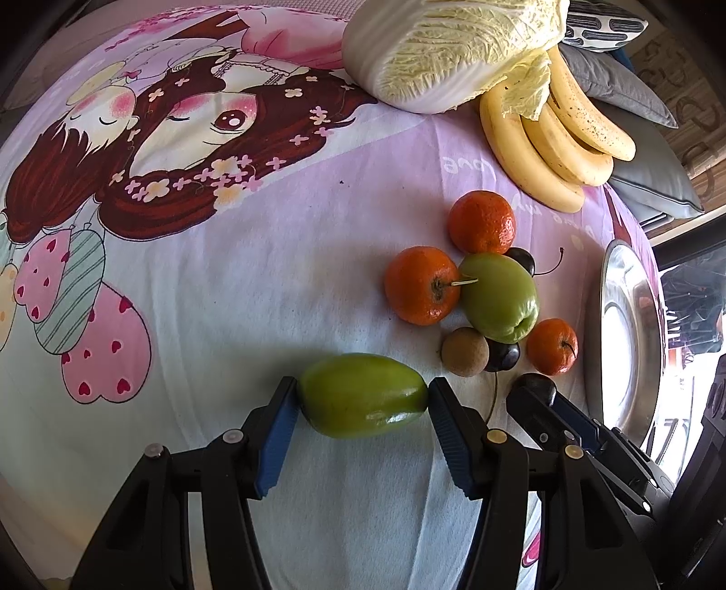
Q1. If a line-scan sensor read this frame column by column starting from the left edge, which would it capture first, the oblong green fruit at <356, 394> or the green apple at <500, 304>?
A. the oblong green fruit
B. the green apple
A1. A

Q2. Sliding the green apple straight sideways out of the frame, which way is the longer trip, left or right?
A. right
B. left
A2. B

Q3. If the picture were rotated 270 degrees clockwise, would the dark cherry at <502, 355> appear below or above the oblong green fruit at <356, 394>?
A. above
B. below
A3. A

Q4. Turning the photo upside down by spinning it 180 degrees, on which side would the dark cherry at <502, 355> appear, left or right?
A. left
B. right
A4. A

